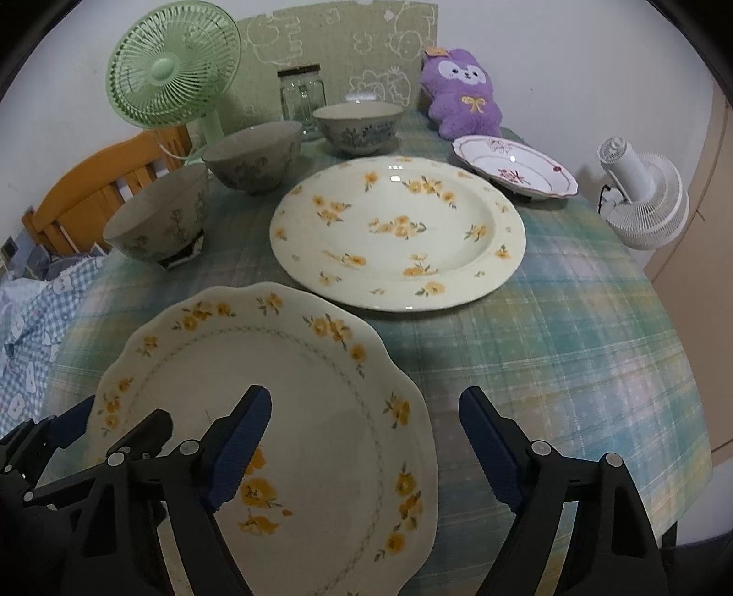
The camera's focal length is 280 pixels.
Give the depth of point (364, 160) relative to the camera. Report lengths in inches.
10.4 in

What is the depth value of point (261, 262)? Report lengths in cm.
22.7 cm

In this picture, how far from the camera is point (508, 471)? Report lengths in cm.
6.5 cm

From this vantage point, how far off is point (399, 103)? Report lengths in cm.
45.9 cm

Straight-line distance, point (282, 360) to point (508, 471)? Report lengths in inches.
5.1 in

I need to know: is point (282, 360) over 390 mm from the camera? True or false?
false

